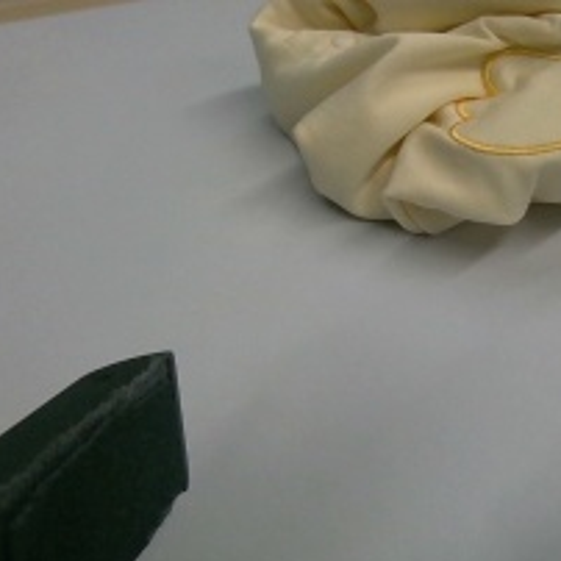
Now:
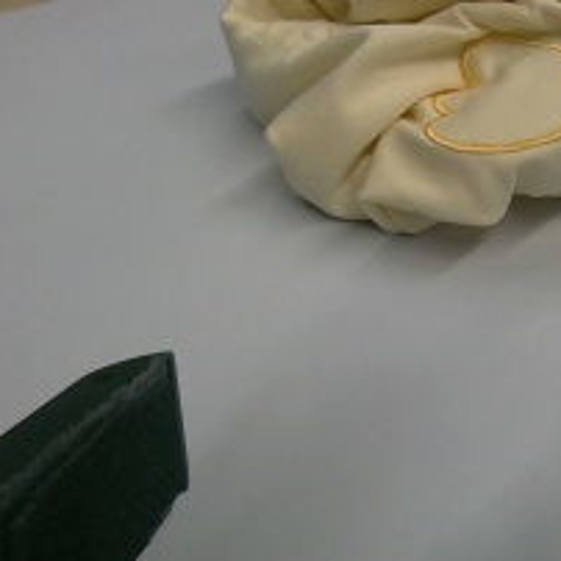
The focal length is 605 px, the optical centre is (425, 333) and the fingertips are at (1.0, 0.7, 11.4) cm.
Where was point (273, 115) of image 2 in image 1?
[299, 117]
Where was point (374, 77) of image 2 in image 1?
[401, 82]
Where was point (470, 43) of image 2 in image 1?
[493, 54]
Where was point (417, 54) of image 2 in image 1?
[442, 62]
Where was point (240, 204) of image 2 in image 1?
[260, 204]
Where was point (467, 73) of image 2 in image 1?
[489, 83]
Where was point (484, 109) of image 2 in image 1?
[506, 115]
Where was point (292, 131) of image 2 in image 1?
[321, 130]
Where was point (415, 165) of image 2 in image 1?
[439, 164]
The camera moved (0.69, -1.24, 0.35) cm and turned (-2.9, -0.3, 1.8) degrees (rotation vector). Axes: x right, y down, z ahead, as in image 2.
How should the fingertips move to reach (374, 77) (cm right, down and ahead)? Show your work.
Same point in image 1: (401, 82)
Lens distortion: small
Corrected for the turn = (401, 82) rotated by (2.9, 0.3, -1.8) degrees = (395, 46)
Disparity in y = 46 - 77 = -31 px
Pixels from centre = 46 - 333 = -287 px
Depth = (focal length · move down - pixels from centre · move ahead) / disparity = (605 · (-1.24) - (-287) · 0.35) / (-31) = (-750.2 - (-100.45)) / (-31) = -649.75 / (-31) = 21.0 cm
Right of the camera = (x - centre x) · depth / focal length = (374 - 425) · 21.0 / 605 = -1.8 cm
Down from the camera = (y - centre y) · depth / focal length = (77 - 333) · 21.0 / 605 = -8.9 cm
Offset = (right, down, depth) - fingertips = (-1.8, -8.9, 21.0) - (1.0, 0.7, 11.4) = (-2.8, -9.6, 9.6) cm
Between the fingers? no
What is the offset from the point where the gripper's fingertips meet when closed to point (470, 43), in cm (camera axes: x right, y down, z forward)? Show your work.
Same point in image 1: (493, 54)
Lens distortion: small
Corrected for the turn = (493, 54) rotated by (2.9, 0.3, -1.8) degrees = (488, 14)
Disparity in y = 14 - 43 = -29 px
Pixels from centre = 14 - 333 = -319 px
Depth = (focal length · move down - pixels from centre · move ahead) / disparity = (605 · (-1.24) - (-319) · 0.35) / (-29) = (-750.2 - (-111.65)) / (-29) = -638.55 / (-29) = 22.0 cm
Right of the camera ≈ 1.7 cm
Down from the camera ≈ -10.7 cm
Offset = (right, down, depth) - fingertips = (1.7, -10.7, 22.0) - (1.0, 0.7, 11.4) = (0.7, -11.4, 10.6) cm
Between the fingers? no
